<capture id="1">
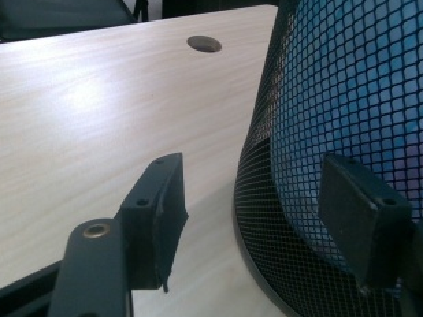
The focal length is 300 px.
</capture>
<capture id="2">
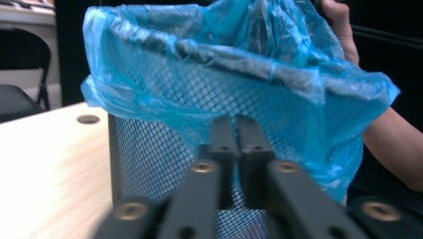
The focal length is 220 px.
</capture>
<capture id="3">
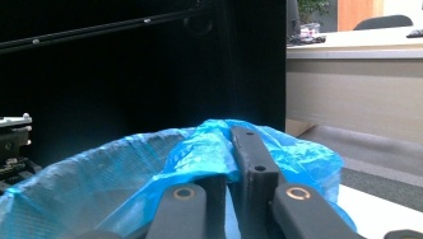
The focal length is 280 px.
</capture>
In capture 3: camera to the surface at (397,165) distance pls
72 inches

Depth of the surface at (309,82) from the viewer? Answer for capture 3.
76 inches

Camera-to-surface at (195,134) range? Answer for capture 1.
11 inches

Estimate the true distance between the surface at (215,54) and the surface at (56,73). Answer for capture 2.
71 inches

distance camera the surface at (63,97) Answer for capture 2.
58 inches

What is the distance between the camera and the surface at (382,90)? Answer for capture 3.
63 inches

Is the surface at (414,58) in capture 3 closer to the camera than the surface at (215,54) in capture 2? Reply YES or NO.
NO

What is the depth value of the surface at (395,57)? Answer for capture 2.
40 inches

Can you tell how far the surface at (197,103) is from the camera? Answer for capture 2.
5 inches

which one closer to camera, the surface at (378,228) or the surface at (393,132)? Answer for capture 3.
The surface at (378,228)

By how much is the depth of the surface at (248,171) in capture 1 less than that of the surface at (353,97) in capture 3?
61 inches

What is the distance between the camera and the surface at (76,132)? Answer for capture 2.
18 inches

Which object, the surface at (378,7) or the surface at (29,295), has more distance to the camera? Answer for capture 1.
The surface at (378,7)

